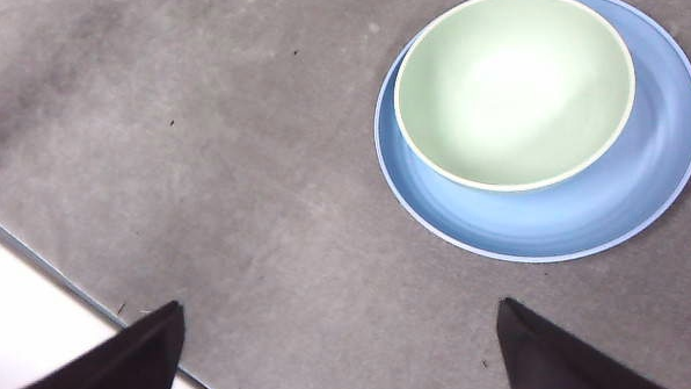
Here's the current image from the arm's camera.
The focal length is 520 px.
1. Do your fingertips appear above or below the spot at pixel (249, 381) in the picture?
above
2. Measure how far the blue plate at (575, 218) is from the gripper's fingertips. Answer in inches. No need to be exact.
10 in
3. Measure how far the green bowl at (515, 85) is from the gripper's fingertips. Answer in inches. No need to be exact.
12 in
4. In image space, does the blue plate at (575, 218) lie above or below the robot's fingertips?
above
